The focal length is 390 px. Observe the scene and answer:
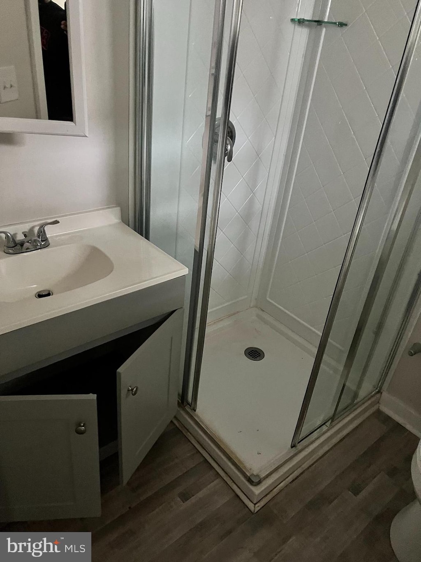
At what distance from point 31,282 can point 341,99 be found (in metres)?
1.54

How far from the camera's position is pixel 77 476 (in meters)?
1.19

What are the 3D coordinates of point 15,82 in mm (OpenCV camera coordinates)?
(-566, -575, 1139)

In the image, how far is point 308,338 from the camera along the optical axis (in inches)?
89.4

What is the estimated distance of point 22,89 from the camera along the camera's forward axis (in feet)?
3.79

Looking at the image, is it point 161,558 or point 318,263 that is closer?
point 161,558

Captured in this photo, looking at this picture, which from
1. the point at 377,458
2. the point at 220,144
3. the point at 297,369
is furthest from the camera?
the point at 297,369

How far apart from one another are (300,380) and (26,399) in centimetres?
141

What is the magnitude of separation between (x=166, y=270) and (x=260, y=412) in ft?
2.95

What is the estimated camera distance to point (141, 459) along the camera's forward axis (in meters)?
1.42

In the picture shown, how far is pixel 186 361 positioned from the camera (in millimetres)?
1622

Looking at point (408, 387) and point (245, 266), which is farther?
point (245, 266)

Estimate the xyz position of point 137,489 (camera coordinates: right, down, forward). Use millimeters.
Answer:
(-273, 778, 1465)

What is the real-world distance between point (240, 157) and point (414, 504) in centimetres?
157

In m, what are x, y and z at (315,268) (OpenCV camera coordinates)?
(0.57, -0.07, 2.14)

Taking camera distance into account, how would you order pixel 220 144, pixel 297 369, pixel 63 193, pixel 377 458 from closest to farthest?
pixel 220 144 → pixel 63 193 → pixel 377 458 → pixel 297 369

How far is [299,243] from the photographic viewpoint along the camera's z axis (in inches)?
85.6

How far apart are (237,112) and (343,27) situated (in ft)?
1.89

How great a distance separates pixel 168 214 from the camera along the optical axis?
61.6 inches

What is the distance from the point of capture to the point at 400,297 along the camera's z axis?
1651 millimetres

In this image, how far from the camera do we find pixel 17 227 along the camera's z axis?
134cm

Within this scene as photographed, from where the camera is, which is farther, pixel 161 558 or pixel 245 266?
pixel 245 266

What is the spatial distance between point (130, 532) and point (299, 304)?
143 cm
